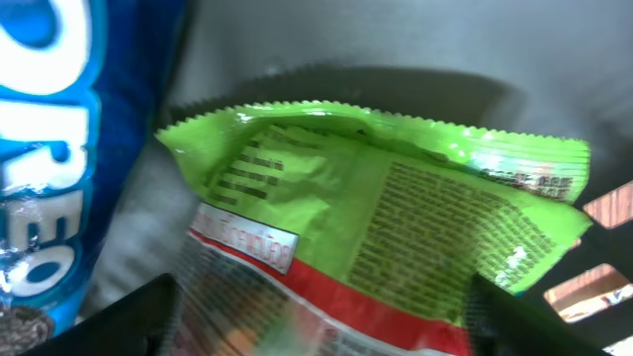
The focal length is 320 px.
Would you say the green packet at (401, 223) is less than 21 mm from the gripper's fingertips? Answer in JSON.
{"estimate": false}
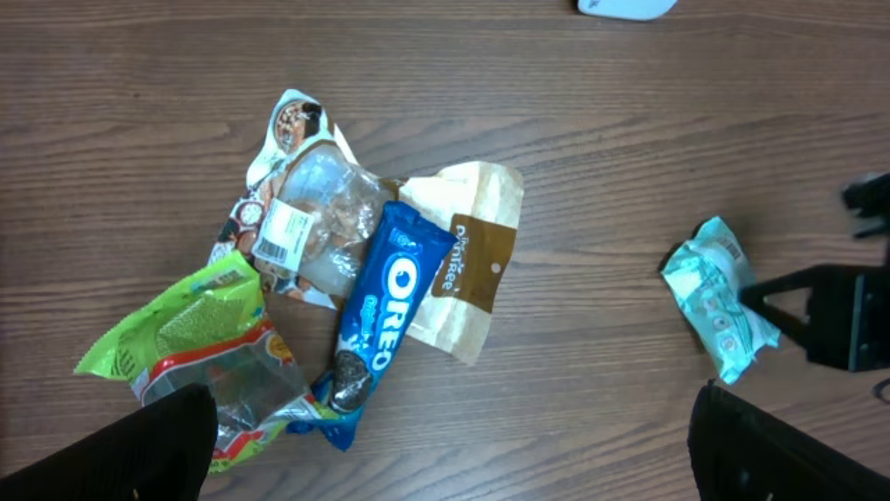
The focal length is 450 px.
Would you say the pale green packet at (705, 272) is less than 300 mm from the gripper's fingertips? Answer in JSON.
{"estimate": false}
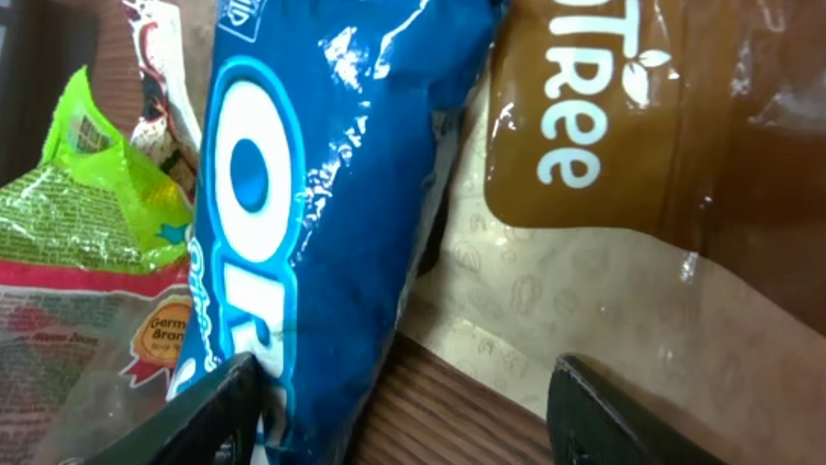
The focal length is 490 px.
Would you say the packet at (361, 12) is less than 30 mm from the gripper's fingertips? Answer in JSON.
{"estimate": false}
